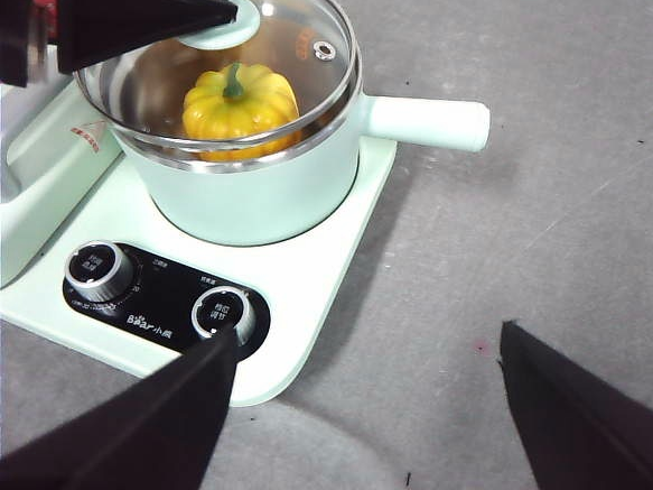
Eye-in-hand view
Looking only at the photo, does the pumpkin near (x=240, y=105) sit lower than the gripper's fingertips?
No.
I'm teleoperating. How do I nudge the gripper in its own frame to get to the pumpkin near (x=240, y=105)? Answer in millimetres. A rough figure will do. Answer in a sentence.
The fingertips need to go 85 mm left, 21 mm up and 235 mm forward.
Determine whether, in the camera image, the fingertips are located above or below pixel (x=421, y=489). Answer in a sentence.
In the camera image, the fingertips are above pixel (x=421, y=489).
